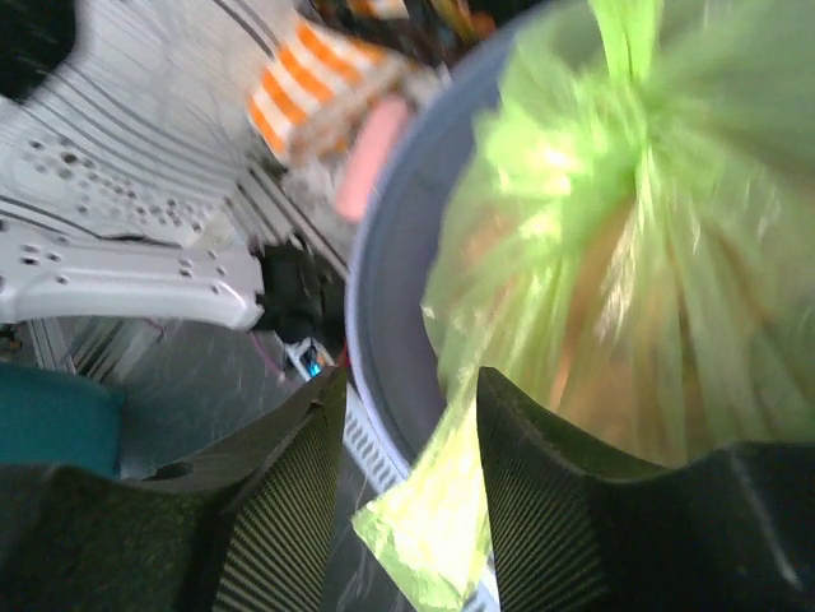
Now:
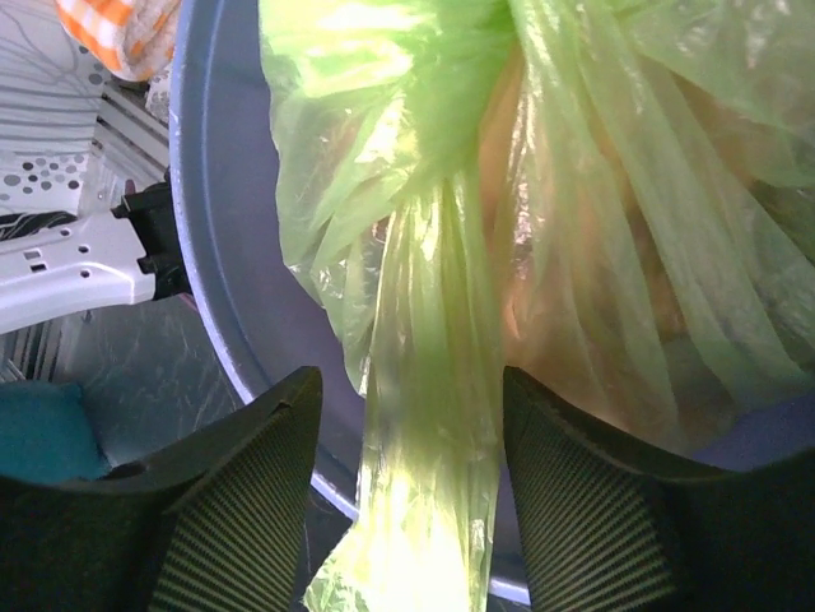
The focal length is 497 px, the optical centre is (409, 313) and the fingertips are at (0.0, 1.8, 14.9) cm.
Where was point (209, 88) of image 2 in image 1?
[406, 184]
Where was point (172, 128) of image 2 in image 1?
[370, 204]
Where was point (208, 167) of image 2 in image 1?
[381, 239]
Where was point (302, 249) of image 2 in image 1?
[447, 295]
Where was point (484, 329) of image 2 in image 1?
[547, 368]
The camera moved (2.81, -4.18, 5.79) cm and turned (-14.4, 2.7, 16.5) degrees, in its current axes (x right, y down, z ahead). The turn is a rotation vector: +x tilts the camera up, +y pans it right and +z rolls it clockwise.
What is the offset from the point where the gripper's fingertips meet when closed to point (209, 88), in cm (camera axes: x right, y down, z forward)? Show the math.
Same point in image 1: (406, 184)
Lens distortion: small
Without the rotation = (406, 184) rotated by (14.4, -2.7, -16.5) degrees = (321, 50)
Disparity in x = 321 - 209 = 112 px
Pixels from centre = 321 - 409 = -88 px
Depth = (focal length * move right - pixels from centre * move ahead) / disparity = (497 * 2.81 - (-88) * 5.79) / 112 = (1396.57 - (-509.52)) / 112 = 1906.09 / 112 = 17.0 cm
Right of the camera = (x - centre x) * depth / focal length = (209 - 409) * 17.0 / 497 = -6.8 cm
Down from the camera = (y - centre y) * depth / focal length = (88 - 313) * 17.0 / 497 = -7.7 cm
From the fingertips = (right, down, depth) - fingertips = (-6.8, -7.7, 17.0) - (0.0, 1.8, 14.9) = (-6.8, -9.5, 2.1) cm
Would the fingertips close on that exact spot? no
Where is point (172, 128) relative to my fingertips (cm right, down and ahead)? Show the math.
Same point in image 1: (370, 204)
Lens distortion: small
Without the rotation = (370, 204) rotated by (14.4, -2.7, -16.5) degrees = (291, 84)
Disparity in x = 291 - 172 = 119 px
Pixels from centre = 291 - 409 = -118 px
Depth = (focal length * move right - pixels from centre * move ahead) / disparity = (497 * 2.81 - (-118) * 5.79) / 119 = (1396.57 - (-683.22)) / 119 = 2079.79 / 119 = 17.5 cm
Right of the camera ~ -8.5 cm
Down from the camera ~ -6.6 cm
From the fingertips = (right, down, depth) - fingertips = (-8.5, -6.6, 17.5) - (0.0, 1.8, 14.9) = (-8.5, -8.4, 2.6) cm
Would the fingertips close on that exact spot? no
